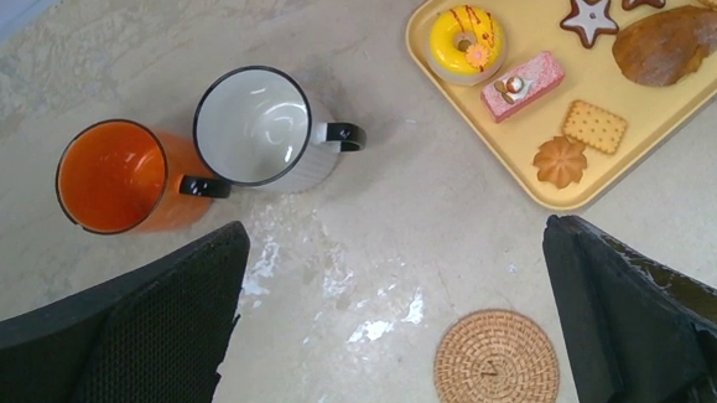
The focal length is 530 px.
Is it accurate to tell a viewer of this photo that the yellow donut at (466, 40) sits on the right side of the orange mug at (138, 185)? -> Yes
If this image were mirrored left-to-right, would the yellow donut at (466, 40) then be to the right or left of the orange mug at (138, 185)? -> Left
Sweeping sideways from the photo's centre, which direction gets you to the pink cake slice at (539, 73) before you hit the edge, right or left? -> Right
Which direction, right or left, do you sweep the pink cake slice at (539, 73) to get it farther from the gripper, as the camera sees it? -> Right
